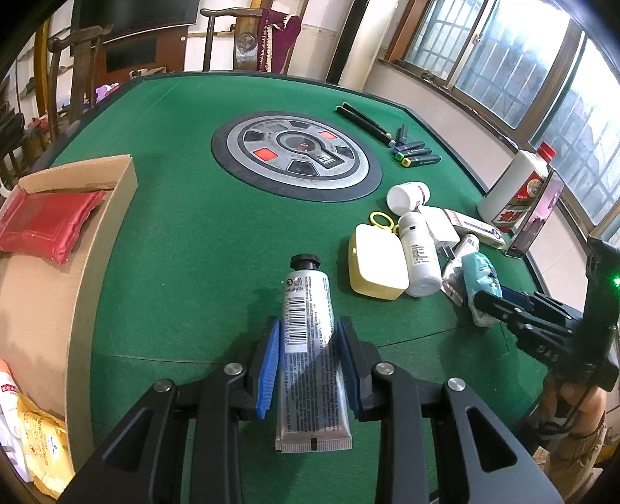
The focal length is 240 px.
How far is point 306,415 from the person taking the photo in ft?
0.292

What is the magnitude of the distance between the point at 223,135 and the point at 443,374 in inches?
14.24

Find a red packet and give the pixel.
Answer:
[47,225]

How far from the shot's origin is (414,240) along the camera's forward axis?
0.194 meters

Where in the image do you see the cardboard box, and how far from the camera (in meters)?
[124, 182], 0.150 meters

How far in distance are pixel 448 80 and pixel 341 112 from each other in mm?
1406

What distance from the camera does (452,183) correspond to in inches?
14.52

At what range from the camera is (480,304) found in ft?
0.590

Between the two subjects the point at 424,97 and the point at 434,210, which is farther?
the point at 424,97

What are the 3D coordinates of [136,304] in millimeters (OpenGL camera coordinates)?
(-120, -30, -132)

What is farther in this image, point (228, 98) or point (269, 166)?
point (228, 98)

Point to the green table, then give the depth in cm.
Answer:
(186, 240), 17.1 cm

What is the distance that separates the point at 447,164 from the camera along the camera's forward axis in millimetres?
425

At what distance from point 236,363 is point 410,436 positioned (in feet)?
0.210

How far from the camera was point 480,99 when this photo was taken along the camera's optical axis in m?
0.963

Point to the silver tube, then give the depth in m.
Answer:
[310,330], 0.109 m

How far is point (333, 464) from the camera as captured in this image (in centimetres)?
10.7

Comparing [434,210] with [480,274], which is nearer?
[480,274]

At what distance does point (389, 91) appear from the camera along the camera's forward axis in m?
1.492

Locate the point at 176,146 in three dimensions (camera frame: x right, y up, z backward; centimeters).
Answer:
(-16.5, 14.1, -23.7)

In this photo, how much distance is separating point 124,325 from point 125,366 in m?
0.029
